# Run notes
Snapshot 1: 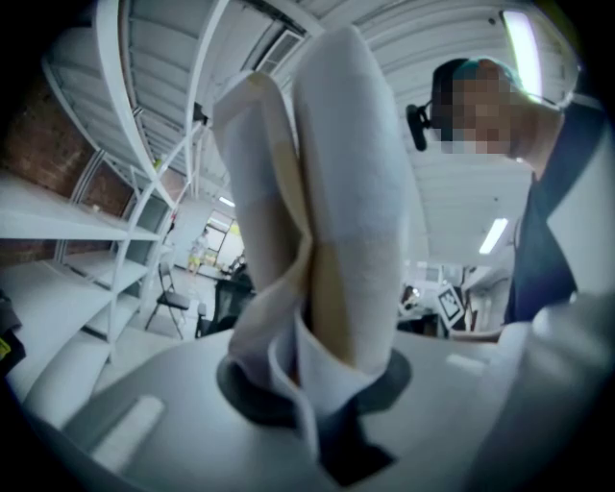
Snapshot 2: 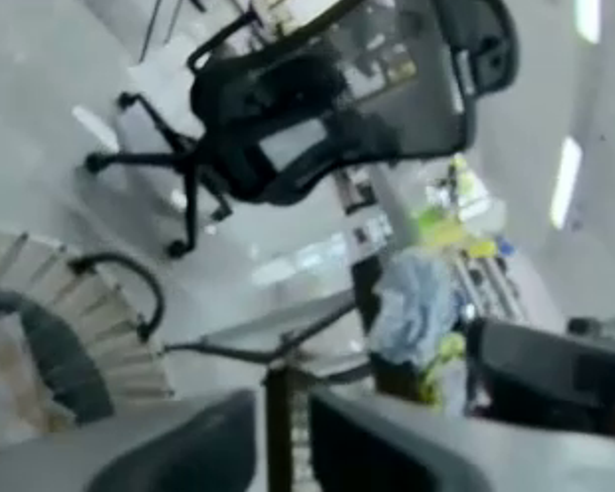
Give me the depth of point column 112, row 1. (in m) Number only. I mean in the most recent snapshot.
1.03
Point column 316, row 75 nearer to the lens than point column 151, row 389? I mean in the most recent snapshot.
no
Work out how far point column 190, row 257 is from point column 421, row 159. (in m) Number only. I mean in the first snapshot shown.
5.52
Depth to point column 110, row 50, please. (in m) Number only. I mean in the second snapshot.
0.94
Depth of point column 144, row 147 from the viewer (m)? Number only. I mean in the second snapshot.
0.97
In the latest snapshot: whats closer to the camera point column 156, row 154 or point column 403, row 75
point column 403, row 75
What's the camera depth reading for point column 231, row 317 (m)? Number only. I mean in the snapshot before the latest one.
0.91
